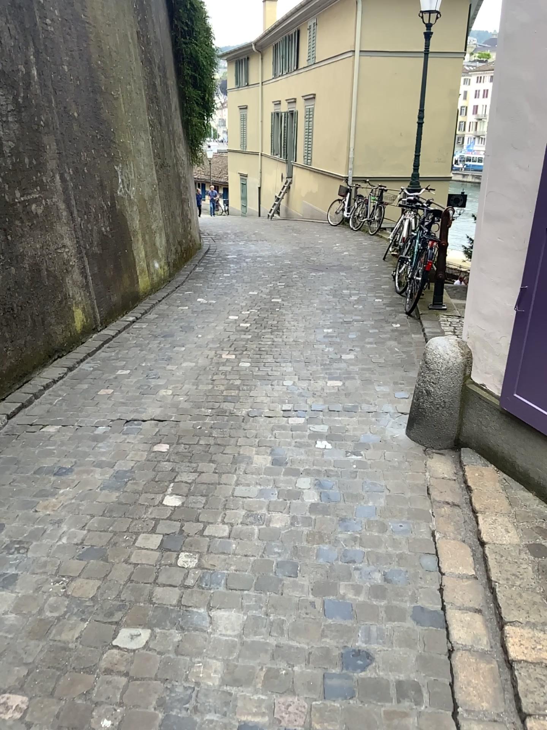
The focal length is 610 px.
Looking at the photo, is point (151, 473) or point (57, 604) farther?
point (151, 473)

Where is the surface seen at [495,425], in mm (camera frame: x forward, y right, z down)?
(2883, 1061, 322)

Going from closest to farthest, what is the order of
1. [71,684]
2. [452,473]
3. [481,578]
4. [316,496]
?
1. [71,684]
2. [481,578]
3. [316,496]
4. [452,473]

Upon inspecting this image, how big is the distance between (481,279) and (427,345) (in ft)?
1.63

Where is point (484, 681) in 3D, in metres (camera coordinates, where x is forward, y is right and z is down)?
(1.78, 0.62, 0.95)

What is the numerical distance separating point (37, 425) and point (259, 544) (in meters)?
1.78

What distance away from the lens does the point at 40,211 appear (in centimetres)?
431

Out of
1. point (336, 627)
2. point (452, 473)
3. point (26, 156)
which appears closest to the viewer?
point (336, 627)

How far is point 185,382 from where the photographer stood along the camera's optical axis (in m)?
4.15

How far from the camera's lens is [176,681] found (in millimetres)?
1778

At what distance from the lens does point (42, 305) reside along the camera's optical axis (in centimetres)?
430

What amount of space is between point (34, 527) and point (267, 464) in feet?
3.62

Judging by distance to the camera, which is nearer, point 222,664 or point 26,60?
point 222,664

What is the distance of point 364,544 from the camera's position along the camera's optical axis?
2400mm

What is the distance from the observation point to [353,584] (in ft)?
7.15

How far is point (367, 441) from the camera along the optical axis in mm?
3246

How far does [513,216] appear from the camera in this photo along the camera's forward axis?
2641 millimetres

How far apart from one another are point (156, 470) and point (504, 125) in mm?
2253

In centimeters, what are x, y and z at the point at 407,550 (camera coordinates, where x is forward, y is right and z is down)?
(237, 53, 75)

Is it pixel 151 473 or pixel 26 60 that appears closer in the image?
pixel 151 473

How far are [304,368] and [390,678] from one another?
273 cm

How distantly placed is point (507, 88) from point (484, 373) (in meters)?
1.27

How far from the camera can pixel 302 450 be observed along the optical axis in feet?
10.4
